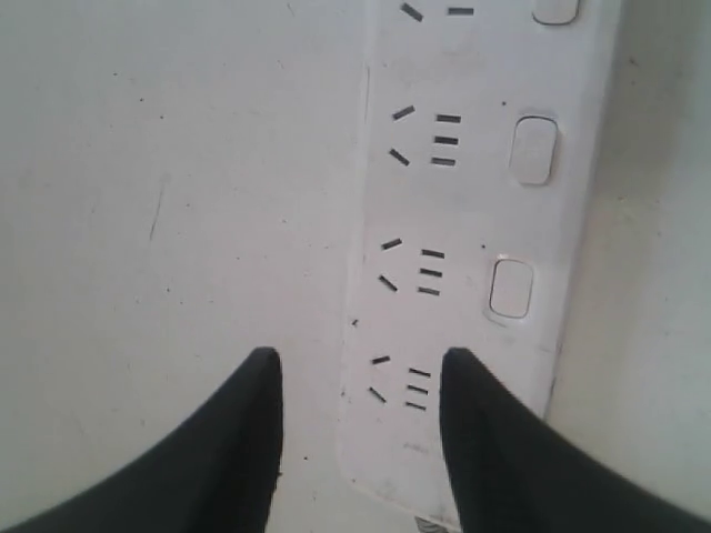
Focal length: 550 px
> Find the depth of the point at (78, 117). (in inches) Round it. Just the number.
10
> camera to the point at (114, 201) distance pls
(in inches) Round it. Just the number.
10
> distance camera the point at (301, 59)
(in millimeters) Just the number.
205
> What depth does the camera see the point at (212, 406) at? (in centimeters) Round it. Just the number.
9
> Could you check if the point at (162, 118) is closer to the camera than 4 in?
No.
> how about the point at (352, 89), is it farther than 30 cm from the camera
No.
